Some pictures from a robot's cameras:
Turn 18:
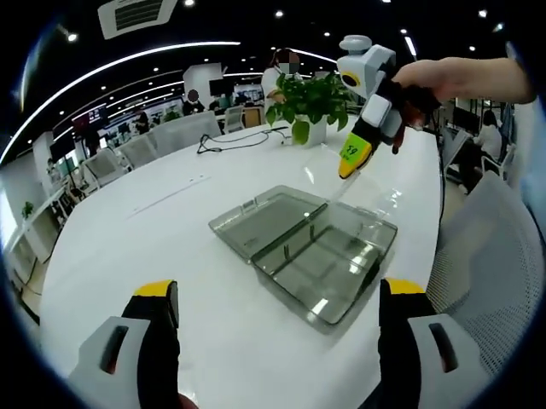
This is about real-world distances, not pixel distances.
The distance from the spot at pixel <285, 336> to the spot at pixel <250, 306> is 5.5 cm.
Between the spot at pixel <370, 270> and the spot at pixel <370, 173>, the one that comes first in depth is the spot at pixel <370, 270>.
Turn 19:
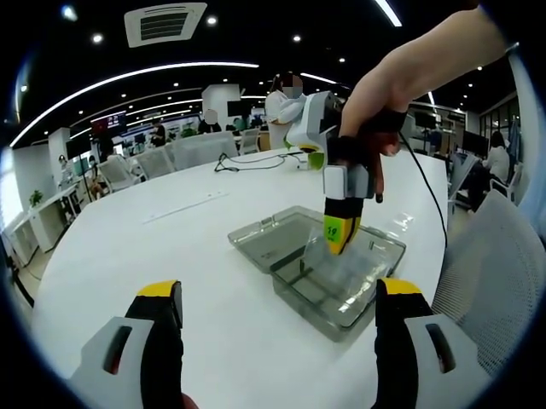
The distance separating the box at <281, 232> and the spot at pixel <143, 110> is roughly 653.4 cm.
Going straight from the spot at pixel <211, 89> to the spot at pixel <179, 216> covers 545.1 cm.
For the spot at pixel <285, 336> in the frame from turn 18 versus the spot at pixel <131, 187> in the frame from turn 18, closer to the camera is the spot at pixel <285, 336> in the frame from turn 18.
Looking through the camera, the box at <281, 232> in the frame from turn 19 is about 30.5 cm away.
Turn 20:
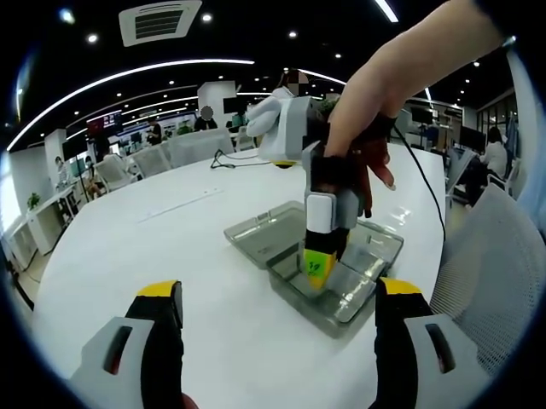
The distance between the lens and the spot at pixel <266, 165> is 80.1 cm.
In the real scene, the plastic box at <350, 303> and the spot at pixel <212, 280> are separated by 18.9 cm, point to point.
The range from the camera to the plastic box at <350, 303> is 18.1 cm.
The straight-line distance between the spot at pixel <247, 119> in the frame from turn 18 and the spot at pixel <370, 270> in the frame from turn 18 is 431.3 cm.
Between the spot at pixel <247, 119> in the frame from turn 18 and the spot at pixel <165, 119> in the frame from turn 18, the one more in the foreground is the spot at pixel <165, 119> in the frame from turn 18.
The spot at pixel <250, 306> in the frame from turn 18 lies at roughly 18.4 cm from the camera.
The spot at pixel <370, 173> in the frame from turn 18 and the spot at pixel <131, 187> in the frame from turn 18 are 85.6 cm apart.
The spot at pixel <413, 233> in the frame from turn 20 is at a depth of 28.4 cm.
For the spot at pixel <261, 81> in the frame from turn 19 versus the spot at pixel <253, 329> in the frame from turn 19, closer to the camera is the spot at pixel <253, 329> in the frame from turn 19.
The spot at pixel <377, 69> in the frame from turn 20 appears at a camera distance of 9.9 cm.
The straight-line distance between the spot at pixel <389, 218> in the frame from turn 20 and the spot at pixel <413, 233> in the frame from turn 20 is 6.9 cm.
